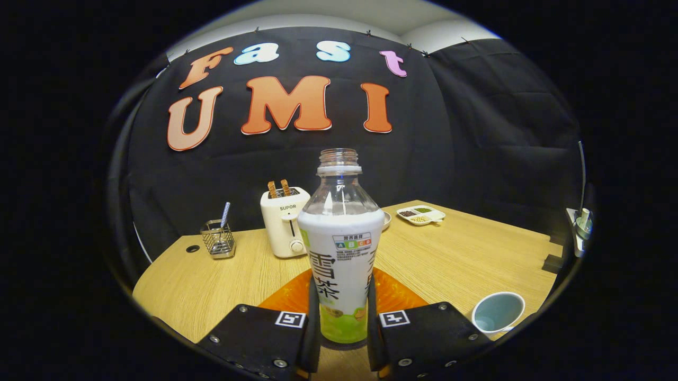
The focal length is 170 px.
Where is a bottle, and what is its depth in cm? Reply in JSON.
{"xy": [341, 248], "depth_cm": 8.7}
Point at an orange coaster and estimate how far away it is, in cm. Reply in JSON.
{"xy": [394, 296], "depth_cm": 9.1}
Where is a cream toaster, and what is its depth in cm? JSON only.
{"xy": [283, 225], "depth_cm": 34.0}
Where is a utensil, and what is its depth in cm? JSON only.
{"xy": [225, 214], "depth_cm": 38.8}
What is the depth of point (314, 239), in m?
0.089
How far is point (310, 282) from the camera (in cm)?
11.5
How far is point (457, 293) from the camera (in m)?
0.206
